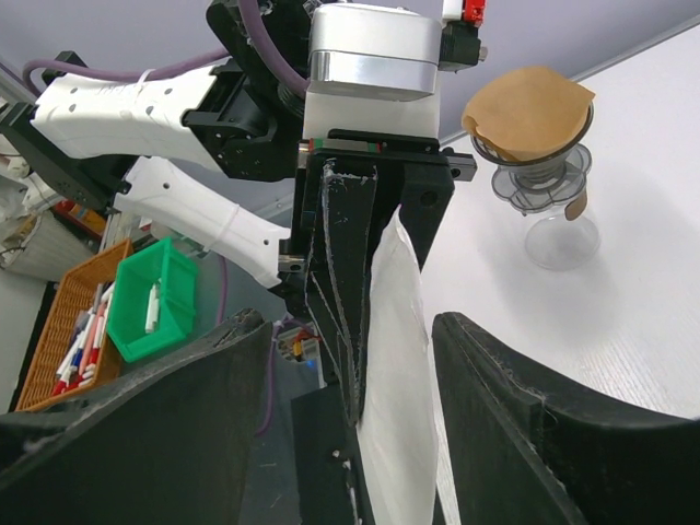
How far away does the point at column 95, row 373 sit from the point where this was shot?
Answer:
75.6 cm.
Tell me how far into the scene the point at column 636, row 287 sits, measured from the camera.
Answer:
50.6 cm.
Compute the depth of the point at column 132, row 404 in camera coordinates.
Answer:
7.3 cm.
Need the closer of the point at column 296, row 259 and the point at column 688, row 155 to the camera.
Answer:
The point at column 296, row 259.
Is it more than 30 cm from the camera to the point at column 457, row 293? (yes/no)
Answer:
Yes.
